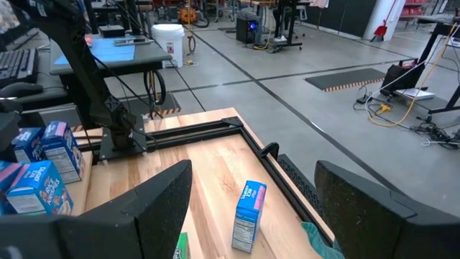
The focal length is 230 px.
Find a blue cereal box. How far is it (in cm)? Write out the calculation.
Position in the image: (249, 206)
Edge pixels: (235, 212), (259, 218)
Size in pixels = √((259 - 235)² + (218 - 212)²) = 25 px
True size ≈ 4.1 cm
Distance from the camera = focal length × true size / size in pixels = 230 × 4.1 / 25 = 37.7 cm
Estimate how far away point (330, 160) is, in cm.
194.7
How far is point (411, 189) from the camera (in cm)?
170.5
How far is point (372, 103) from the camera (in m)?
2.867
